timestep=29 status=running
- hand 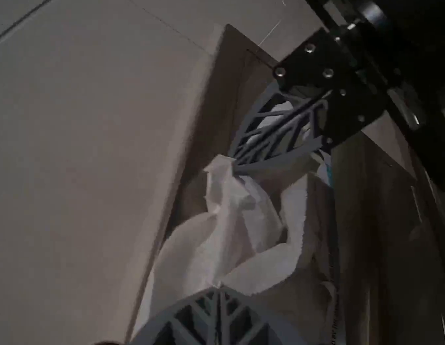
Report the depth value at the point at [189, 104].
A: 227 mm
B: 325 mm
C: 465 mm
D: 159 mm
A
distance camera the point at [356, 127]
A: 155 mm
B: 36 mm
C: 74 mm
A
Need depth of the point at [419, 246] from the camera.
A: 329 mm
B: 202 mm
A
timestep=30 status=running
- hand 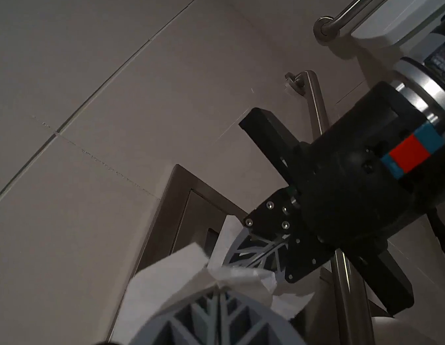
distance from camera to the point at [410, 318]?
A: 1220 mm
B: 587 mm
B
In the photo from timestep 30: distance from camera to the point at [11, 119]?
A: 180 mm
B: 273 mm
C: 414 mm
B
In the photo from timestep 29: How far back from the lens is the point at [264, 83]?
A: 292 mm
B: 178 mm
A
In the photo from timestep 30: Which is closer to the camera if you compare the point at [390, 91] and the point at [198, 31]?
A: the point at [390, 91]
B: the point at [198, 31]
A
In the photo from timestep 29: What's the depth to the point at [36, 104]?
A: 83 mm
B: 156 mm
B
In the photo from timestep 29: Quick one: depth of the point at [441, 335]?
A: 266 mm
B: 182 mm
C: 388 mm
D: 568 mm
A
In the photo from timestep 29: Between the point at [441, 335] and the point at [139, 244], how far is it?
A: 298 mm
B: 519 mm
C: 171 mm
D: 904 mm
A
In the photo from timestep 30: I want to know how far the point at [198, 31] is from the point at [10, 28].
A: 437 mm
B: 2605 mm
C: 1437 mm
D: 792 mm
A
